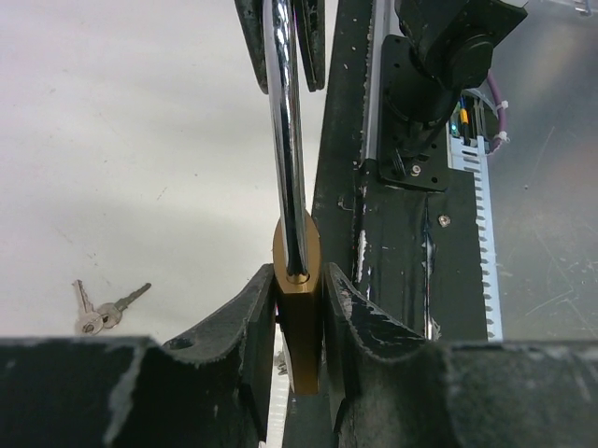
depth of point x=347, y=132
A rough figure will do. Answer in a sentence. Its depth is about 15 in.
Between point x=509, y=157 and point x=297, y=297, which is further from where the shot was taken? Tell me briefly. Point x=509, y=157, by depth.
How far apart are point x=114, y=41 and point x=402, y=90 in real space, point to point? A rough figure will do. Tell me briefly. Just about 12 in.
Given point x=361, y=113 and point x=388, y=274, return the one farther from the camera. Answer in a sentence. Point x=361, y=113 is further away.
